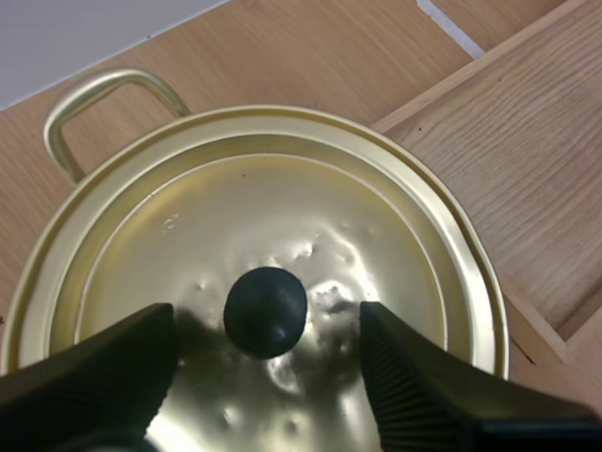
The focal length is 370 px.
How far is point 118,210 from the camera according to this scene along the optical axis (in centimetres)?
14.0

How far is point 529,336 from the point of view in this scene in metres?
0.19

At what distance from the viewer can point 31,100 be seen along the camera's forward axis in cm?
23.2

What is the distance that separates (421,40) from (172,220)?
0.753 feet

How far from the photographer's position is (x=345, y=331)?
13.0 centimetres

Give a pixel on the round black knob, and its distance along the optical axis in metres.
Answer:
(266,306), 0.104 metres

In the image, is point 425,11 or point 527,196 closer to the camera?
point 527,196

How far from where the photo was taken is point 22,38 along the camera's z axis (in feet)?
0.79

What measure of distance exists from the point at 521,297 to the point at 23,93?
0.31 m

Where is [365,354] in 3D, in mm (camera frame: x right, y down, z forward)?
(21, 41, 118)

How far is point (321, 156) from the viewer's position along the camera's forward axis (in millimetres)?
155

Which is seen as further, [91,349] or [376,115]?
[376,115]

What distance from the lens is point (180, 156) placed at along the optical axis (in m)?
0.15

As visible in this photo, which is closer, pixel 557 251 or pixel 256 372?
pixel 256 372

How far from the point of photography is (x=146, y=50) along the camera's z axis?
0.816 feet

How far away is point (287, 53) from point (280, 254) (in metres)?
0.18

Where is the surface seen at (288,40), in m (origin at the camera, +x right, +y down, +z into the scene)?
(-0.009, -0.131, 0.260)

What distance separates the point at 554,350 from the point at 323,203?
14.2cm
